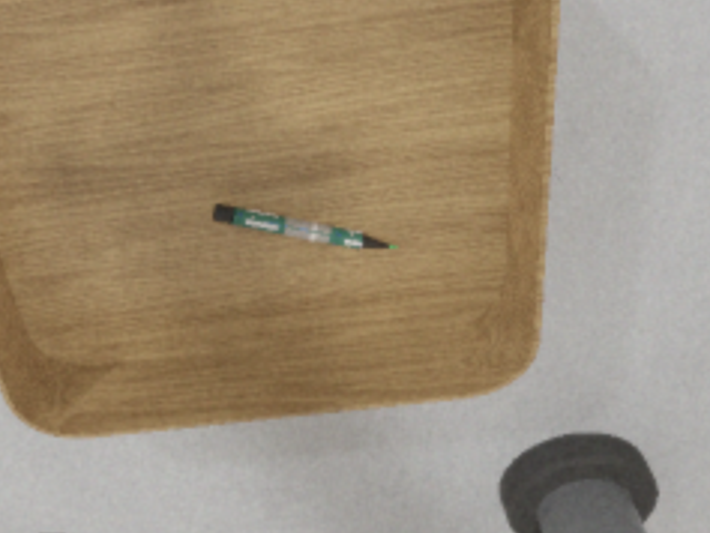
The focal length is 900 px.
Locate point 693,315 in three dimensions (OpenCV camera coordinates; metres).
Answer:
(0.179, 0.024, 0.532)

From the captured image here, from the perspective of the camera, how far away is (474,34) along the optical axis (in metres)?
0.40

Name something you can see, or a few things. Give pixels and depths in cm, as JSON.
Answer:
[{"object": "bin", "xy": [259, 115], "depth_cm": 41.1}, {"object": "pen", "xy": [295, 229], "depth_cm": 44.5}]

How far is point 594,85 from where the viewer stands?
0.43 m

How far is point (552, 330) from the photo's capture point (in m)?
0.53

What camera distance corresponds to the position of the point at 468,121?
0.43 m

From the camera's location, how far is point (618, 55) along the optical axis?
421mm

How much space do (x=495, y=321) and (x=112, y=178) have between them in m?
0.21

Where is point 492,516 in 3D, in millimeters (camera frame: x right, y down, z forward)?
(85, 157, 627)

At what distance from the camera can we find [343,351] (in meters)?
0.50

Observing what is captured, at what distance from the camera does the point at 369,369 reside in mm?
488

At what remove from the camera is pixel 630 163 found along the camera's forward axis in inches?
18.15
